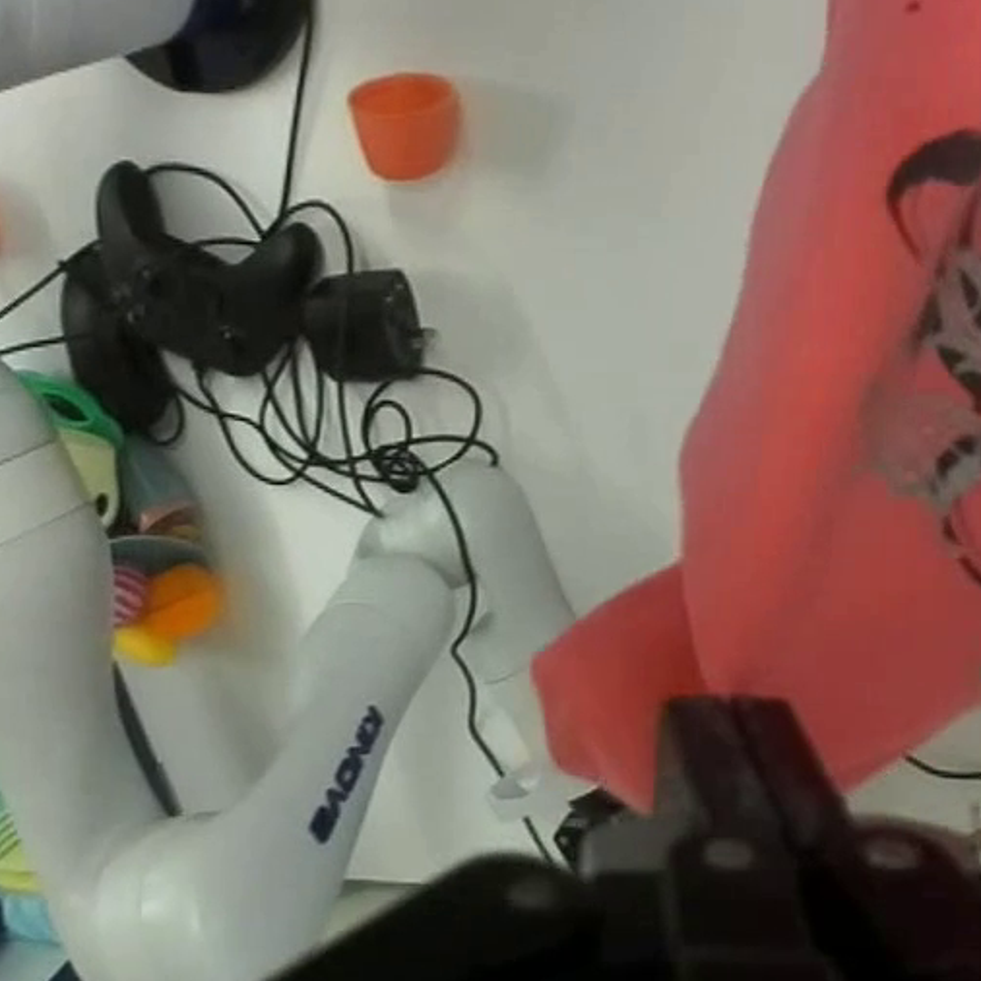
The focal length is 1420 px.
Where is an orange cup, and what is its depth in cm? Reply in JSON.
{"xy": [404, 107], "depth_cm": 77.0}
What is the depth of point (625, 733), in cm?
16.6
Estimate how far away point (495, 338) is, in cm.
85.9
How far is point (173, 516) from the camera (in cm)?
101.9
